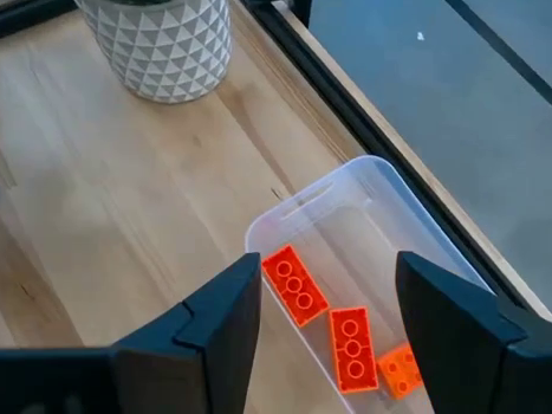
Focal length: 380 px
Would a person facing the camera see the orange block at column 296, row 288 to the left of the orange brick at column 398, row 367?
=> no
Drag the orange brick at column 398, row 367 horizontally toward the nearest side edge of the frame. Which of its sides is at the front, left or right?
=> right
